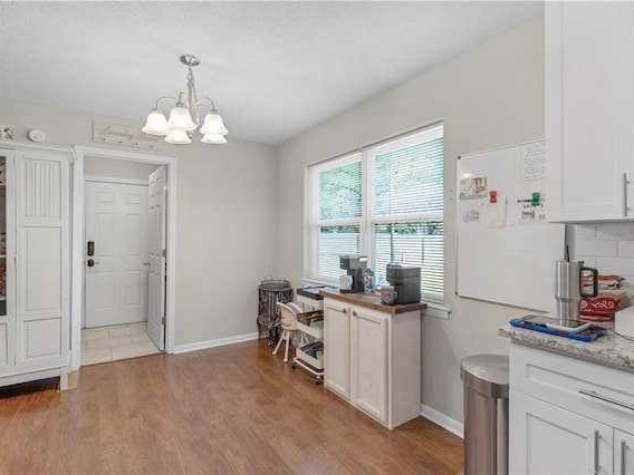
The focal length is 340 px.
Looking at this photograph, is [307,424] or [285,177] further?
[285,177]

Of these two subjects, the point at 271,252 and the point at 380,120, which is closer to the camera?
the point at 380,120

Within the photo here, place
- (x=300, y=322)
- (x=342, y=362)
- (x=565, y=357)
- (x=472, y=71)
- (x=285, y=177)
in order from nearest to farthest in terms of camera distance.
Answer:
(x=565, y=357), (x=472, y=71), (x=342, y=362), (x=300, y=322), (x=285, y=177)

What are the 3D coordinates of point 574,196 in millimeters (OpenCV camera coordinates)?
(1148, -183, 1531)

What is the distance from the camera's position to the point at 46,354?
2809 millimetres

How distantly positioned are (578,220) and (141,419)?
2.97 m

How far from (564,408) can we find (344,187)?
264 cm

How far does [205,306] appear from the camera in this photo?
13.3 feet

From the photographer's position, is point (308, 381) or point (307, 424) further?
point (308, 381)

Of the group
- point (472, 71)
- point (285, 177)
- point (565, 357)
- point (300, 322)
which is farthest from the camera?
point (285, 177)

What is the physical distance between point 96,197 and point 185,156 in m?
2.01

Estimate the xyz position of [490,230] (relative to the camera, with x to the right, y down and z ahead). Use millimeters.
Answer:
(1097, -47, 2156)

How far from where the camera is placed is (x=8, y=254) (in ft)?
8.77

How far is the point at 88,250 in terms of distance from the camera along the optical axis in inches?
190

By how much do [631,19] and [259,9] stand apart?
1675mm

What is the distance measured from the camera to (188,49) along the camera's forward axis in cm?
222

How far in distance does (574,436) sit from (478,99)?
189 cm

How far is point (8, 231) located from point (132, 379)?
1.64 meters

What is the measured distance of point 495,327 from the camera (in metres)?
2.12

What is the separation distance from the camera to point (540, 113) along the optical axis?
1.91 m

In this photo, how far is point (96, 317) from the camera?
4.88 meters

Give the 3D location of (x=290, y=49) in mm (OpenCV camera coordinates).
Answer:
(-176, -1251, 2232)

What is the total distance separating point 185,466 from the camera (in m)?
1.94
